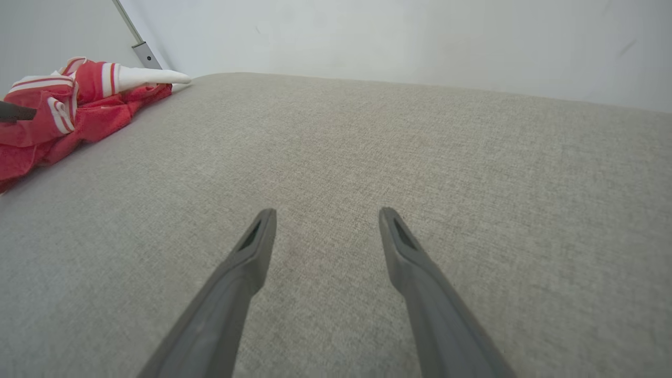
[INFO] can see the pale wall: Yes
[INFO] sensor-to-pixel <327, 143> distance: 18 cm
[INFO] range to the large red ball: Not in this picture
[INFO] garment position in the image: <67, 111>
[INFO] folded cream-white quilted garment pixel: Not in the image
